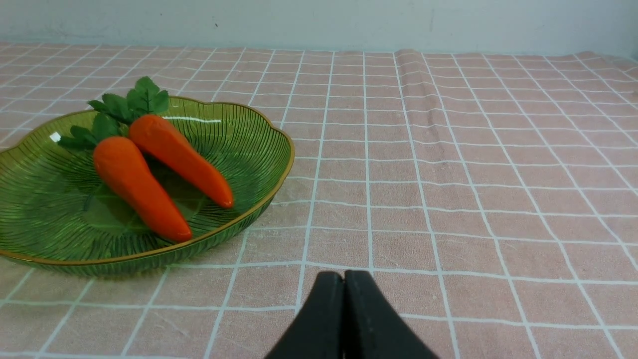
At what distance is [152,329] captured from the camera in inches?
10.93

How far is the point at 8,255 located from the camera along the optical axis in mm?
279

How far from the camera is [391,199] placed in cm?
40.1

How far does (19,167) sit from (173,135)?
0.129 meters

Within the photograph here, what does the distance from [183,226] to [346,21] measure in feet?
1.716

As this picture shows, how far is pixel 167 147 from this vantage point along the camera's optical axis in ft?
1.318

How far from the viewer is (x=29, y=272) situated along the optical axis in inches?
12.57

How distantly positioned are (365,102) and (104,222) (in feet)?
1.122

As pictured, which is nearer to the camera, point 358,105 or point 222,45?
point 358,105

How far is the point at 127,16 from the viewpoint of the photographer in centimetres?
74.5

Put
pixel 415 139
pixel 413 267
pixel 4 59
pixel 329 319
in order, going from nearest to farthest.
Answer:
pixel 329 319 < pixel 413 267 < pixel 415 139 < pixel 4 59

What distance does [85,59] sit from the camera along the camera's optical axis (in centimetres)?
70.7

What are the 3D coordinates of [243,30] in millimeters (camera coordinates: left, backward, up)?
(141, -754, 261)

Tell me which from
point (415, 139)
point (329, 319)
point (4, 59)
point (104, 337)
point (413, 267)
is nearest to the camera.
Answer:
point (329, 319)

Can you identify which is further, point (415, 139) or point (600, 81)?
point (600, 81)

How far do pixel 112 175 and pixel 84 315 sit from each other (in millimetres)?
125

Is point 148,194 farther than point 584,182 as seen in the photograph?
No

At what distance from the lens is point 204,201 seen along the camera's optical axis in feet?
1.286

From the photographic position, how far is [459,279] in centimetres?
31.7

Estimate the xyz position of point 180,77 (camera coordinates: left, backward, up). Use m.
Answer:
(0.212, -0.647, 0.157)

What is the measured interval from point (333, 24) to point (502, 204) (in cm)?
46.7

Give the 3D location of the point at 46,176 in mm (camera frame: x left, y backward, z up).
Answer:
(250, -402, 10)

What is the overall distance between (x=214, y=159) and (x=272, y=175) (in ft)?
0.260
